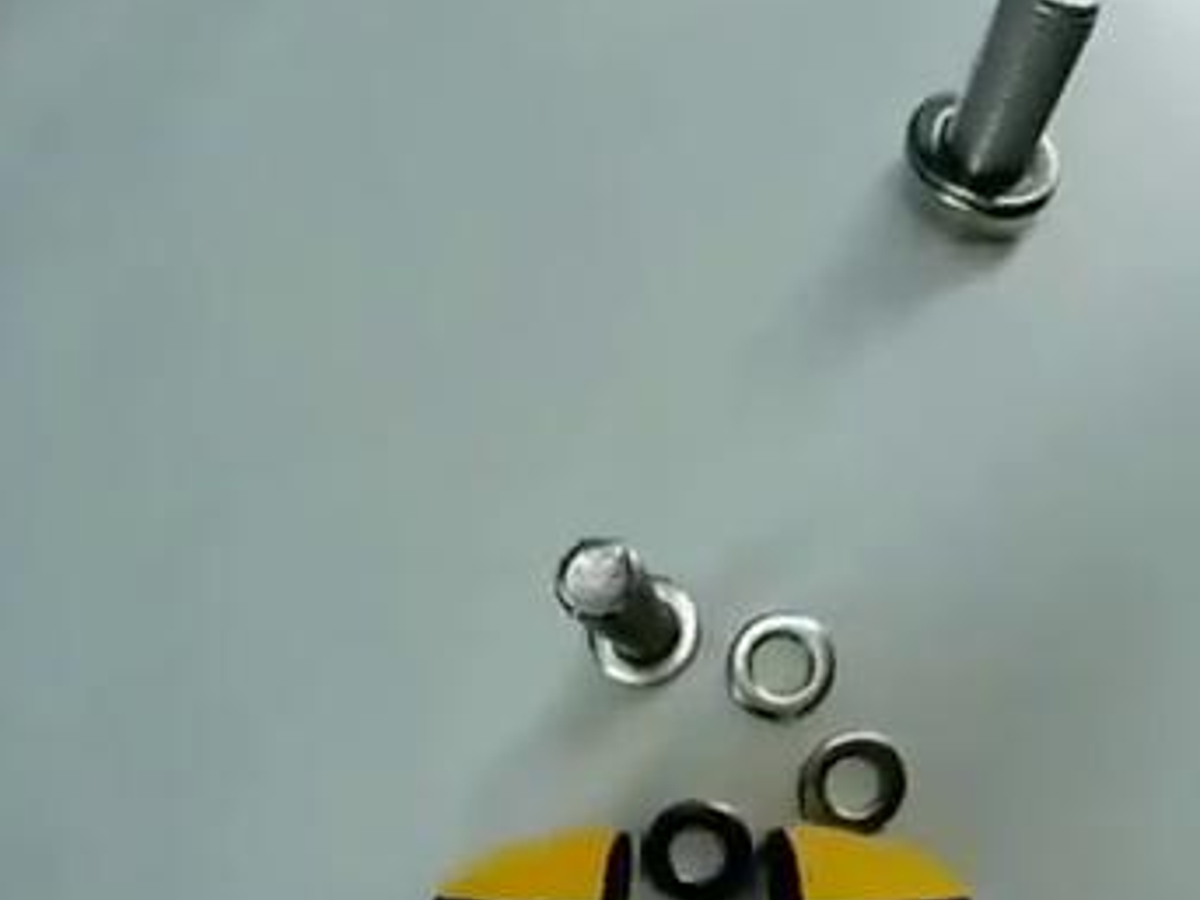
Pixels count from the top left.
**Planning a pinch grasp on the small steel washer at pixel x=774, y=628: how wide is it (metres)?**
0.019

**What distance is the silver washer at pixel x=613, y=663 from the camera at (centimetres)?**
12.9

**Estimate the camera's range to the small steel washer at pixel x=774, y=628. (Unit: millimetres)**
130

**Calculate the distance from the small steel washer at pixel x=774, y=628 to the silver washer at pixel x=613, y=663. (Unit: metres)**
0.029

